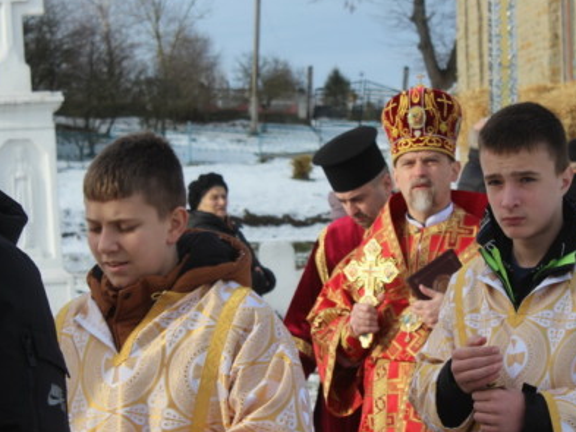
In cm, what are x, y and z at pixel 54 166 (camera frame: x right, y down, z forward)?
(-190, -40, 971)

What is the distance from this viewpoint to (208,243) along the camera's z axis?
3.02 m

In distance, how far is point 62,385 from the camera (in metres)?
1.85

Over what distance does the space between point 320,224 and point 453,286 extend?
22.0 meters

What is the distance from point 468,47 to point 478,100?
64.4ft

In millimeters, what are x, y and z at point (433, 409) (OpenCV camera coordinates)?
(372, 496, 3008)

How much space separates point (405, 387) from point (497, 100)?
293 inches

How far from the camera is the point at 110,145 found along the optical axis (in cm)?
294

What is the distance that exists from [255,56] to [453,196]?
40.6 metres

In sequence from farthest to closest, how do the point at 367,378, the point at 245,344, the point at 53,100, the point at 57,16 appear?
the point at 57,16
the point at 53,100
the point at 367,378
the point at 245,344

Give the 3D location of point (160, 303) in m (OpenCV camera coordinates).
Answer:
(-0.31, 0.21, 2.84)

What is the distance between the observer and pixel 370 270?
443cm

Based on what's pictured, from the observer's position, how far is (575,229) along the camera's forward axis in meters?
3.05

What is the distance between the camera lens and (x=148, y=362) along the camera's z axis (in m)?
2.77

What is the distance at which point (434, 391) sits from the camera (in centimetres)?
302

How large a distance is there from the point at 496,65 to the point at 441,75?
98.2 feet

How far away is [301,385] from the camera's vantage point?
9.16 feet

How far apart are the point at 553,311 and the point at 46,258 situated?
24.3 feet

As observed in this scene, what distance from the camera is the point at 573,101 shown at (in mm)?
12728

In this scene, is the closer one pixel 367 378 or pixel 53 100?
pixel 367 378

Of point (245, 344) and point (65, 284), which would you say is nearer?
point (245, 344)

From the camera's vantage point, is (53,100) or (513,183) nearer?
(513,183)

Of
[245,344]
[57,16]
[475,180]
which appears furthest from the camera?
[57,16]
